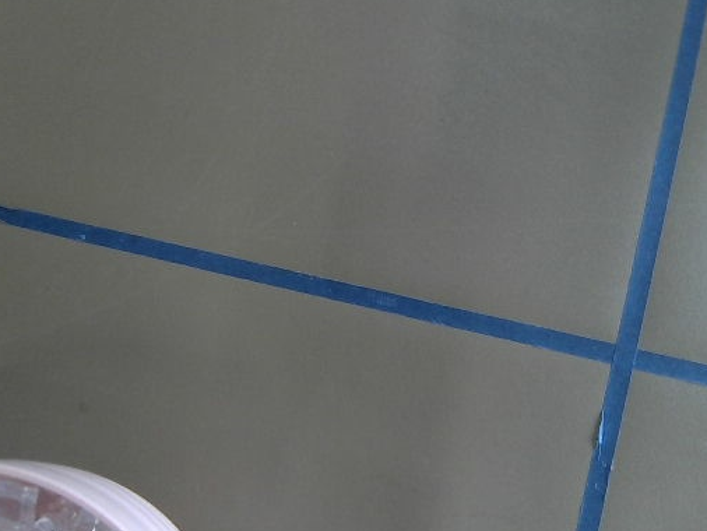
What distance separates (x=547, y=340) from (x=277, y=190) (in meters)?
0.159

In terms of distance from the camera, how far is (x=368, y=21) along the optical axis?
13.60 inches

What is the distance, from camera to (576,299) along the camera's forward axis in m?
0.318

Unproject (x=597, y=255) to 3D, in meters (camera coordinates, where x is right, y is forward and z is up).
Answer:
(0.122, 0.318, 0.005)

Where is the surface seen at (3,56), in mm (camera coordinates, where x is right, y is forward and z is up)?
(-196, 373, 117)

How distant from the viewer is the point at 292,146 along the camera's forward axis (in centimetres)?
34.5

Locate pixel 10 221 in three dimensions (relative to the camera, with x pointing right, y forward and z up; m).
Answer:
(-0.187, 0.364, 0.024)

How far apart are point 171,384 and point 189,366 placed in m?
0.013

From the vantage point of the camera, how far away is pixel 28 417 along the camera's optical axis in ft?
1.158

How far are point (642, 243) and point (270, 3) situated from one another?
233 mm

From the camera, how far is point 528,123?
329 mm

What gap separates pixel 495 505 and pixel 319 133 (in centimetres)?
21.0

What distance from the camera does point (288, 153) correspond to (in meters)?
0.345

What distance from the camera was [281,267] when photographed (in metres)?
0.341

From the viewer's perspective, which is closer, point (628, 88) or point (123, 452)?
point (628, 88)

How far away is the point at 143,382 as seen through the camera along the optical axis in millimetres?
346

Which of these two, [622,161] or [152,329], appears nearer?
[622,161]

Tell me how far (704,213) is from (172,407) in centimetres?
28.9

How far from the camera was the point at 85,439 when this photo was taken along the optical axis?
1.140ft

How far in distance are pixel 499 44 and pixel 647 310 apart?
15.6cm

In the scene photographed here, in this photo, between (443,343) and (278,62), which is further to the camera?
(278,62)
